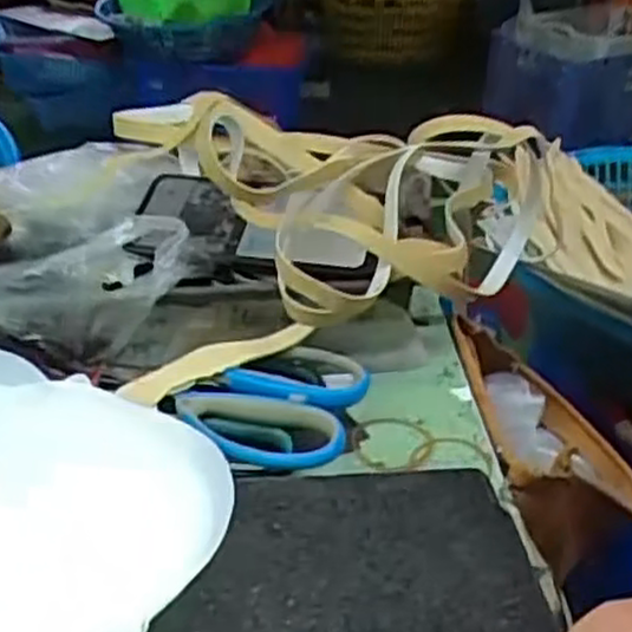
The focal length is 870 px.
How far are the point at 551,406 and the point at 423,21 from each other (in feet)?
6.790

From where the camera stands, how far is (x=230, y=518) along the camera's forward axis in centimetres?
37.9

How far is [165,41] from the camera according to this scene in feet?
7.655

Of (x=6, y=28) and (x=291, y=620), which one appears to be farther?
(x=6, y=28)

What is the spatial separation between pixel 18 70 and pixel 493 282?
7.751 ft

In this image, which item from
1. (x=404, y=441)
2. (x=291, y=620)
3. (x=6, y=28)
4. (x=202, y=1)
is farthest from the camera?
(x=6, y=28)

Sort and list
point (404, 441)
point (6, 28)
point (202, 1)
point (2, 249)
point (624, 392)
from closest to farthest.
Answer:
point (404, 441), point (2, 249), point (624, 392), point (202, 1), point (6, 28)

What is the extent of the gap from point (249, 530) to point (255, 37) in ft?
7.505

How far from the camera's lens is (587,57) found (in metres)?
2.308

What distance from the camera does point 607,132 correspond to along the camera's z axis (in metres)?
2.652

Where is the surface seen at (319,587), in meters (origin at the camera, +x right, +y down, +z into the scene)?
(0.001, 0.113, 0.357)

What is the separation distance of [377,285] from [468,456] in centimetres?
11.0

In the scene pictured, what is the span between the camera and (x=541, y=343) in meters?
0.947

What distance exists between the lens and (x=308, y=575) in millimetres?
362

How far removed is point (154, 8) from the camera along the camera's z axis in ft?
7.435

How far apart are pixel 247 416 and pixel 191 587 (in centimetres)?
12.6

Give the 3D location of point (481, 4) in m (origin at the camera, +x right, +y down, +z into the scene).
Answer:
(0.492, -0.925, 2.621)

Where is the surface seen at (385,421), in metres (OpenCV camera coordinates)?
(0.040, 0.060, 0.494)

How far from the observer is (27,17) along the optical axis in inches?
104.97

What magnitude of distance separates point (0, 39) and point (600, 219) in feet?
7.064

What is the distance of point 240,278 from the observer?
0.533 metres

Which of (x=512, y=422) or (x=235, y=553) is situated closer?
(x=235, y=553)

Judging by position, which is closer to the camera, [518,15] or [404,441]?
[404,441]
